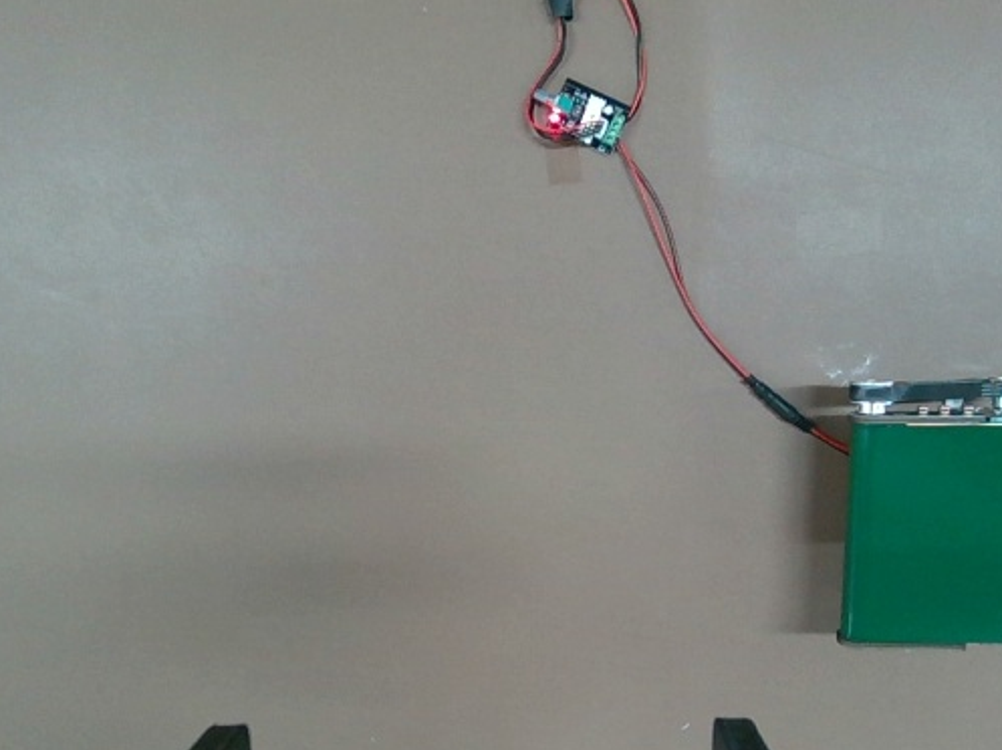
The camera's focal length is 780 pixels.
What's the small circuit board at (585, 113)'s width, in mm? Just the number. 33
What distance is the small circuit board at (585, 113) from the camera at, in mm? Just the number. 532
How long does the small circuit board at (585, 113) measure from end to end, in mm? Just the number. 57
